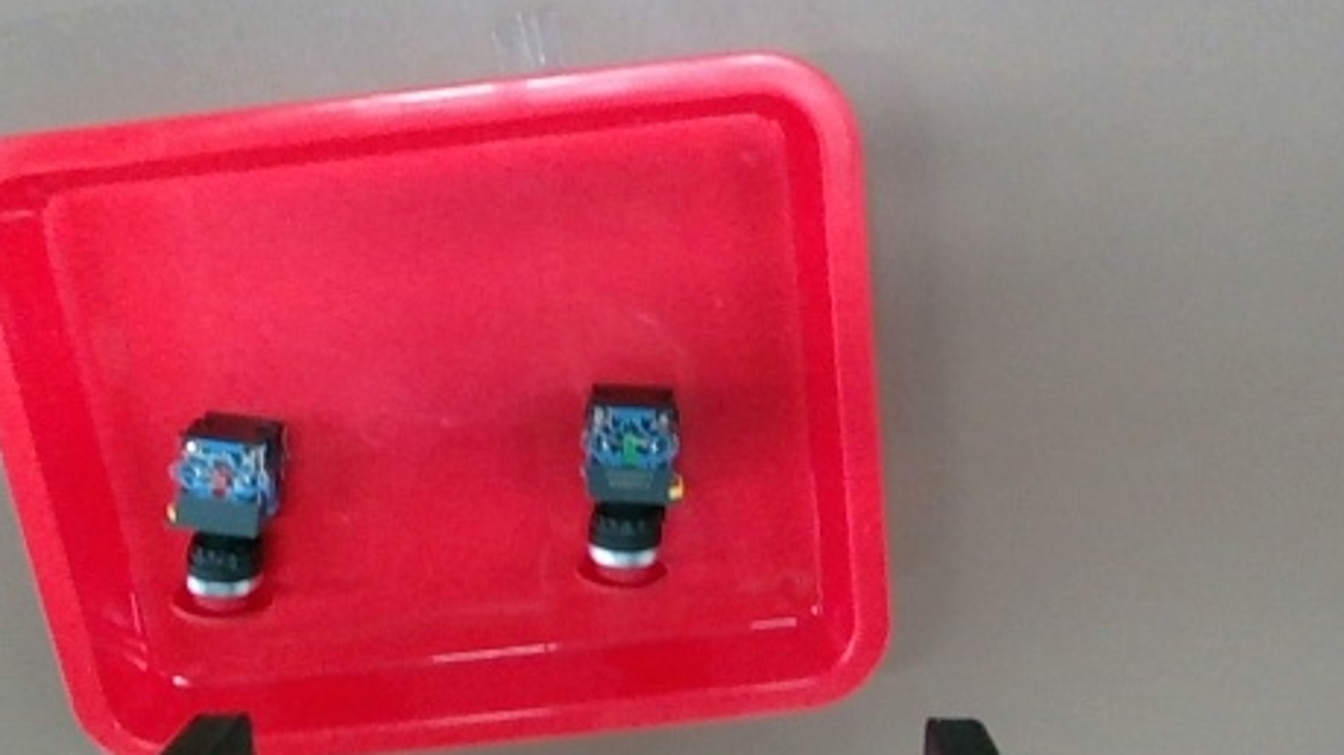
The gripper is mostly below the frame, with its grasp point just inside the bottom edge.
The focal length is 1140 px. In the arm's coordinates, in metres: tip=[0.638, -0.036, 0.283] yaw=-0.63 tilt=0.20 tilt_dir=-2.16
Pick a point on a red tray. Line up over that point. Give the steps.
Red tray: pixel (405, 273)
Going straight down, the gripper lands at: (631, 265)
Error right in the image ≈ -0.087 m
Error up in the image ≈ -0.001 m
Image right, in the arm's axes = (cos(yaw), sin(yaw)) = (cos(-0.63), sin(-0.63)) = (0.808, -0.589)
Image up, in the arm's axes = (-sin(yaw), cos(yaw)) = (0.589, 0.808)
Move = error right * image right + error up * image up = -0.087 * (0.808, -0.589) + (-0.001) * (0.589, 0.808) = (-0.071, 0.050) m
Goal = tip + move = (0.638, -0.036) + (-0.071, 0.050) = (0.567, 0.014) m
Distance to move = sqrt((-0.071)^2 + 0.050^2) = 0.087 m
Lined up already (within 0.02 m)? 0.087 >= 0.02, so no
